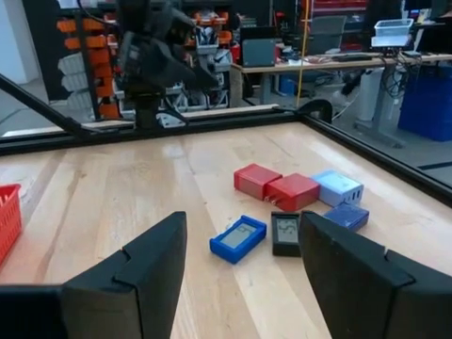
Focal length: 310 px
To line up the gripper with the red block at column 253, row 177, which way, left or right, should the gripper be moved in the camera's view? -> Right.
Would a small leftward shift of the gripper, as seen by the wrist camera, take it away from or toward the red block at column 253, row 177? -> Away from.
